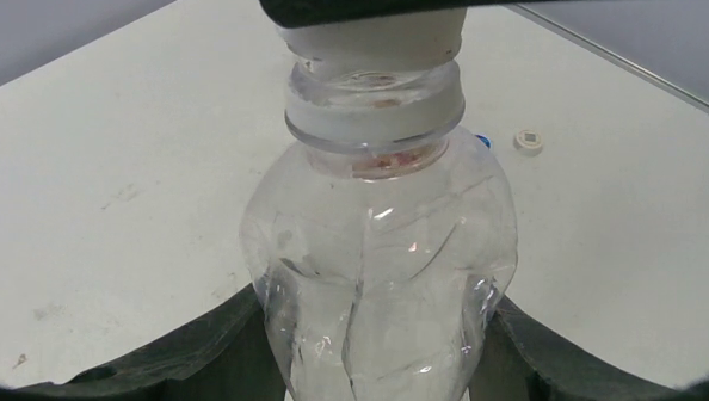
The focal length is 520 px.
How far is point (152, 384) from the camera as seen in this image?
68mm

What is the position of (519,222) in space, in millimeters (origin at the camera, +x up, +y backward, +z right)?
(-21, -476, 157)

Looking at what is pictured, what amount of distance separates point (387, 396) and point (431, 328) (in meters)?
0.017

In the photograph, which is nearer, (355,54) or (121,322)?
(355,54)

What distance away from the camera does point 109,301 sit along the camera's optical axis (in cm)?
42.3

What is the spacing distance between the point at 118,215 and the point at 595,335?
42.3 centimetres

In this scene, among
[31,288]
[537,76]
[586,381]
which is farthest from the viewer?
[537,76]

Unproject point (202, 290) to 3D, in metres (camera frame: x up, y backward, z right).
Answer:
(-0.074, -0.430, -0.123)

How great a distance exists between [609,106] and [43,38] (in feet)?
2.053

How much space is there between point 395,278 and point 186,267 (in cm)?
38.2

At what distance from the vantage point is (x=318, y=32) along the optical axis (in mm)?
73

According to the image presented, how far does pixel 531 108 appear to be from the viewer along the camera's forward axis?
56.8 cm

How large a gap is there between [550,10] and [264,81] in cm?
41.9

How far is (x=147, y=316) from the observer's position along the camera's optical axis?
416mm

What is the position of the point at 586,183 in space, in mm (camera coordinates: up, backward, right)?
(18, -506, 236)

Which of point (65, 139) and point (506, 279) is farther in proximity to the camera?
point (65, 139)

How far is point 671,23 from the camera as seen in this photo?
2.016ft

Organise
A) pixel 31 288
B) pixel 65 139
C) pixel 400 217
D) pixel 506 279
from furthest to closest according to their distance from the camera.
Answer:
pixel 65 139 → pixel 31 288 → pixel 506 279 → pixel 400 217

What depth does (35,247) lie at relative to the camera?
451 mm

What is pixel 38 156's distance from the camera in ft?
1.668

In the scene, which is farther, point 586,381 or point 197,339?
point 197,339

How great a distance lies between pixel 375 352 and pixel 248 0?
649 millimetres

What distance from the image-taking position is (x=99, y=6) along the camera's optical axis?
0.607 m
